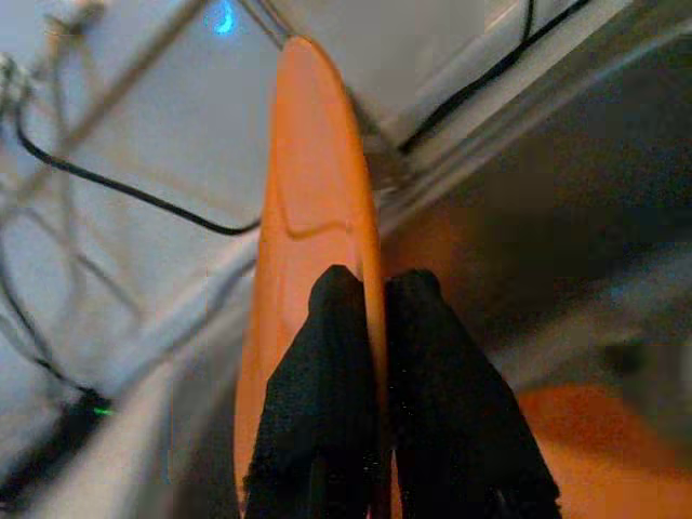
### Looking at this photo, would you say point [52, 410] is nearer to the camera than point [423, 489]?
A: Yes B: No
B

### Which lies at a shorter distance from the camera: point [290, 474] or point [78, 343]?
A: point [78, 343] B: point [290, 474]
B

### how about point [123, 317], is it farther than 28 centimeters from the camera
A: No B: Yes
B

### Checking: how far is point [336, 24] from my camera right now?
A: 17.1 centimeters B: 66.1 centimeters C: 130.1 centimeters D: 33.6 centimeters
D

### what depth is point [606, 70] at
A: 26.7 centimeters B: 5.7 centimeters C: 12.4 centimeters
A

